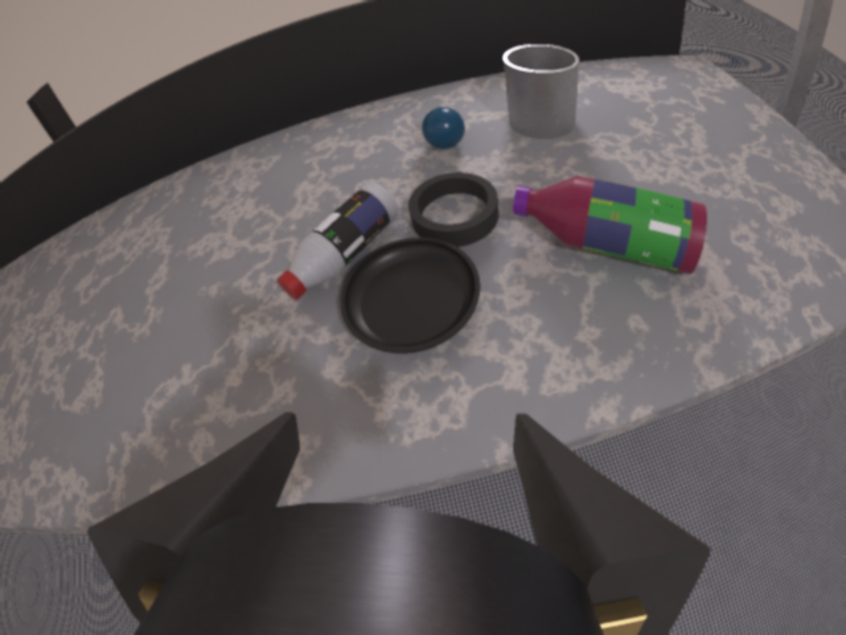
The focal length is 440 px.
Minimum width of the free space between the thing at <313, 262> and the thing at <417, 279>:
0.4in
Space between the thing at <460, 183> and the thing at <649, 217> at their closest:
0.8in
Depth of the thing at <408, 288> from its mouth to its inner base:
0.6in
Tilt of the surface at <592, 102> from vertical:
90 degrees
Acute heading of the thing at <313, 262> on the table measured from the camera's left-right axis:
52 degrees
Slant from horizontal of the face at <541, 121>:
89 degrees
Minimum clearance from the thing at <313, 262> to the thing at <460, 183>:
0.4in
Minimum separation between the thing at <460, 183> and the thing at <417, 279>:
0.2in
